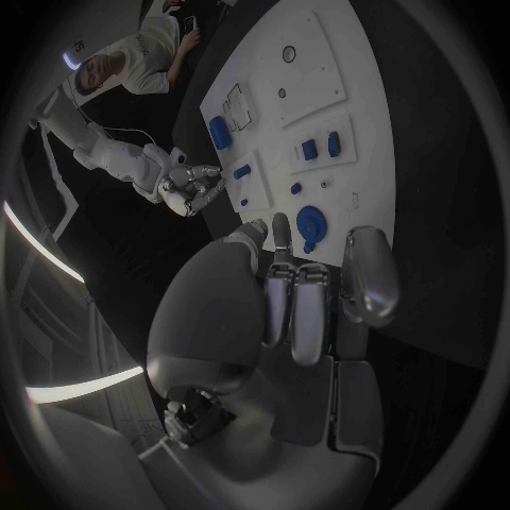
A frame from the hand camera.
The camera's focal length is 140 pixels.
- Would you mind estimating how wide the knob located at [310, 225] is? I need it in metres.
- around 0.053 m
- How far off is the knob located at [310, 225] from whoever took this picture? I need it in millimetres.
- around 244 mm
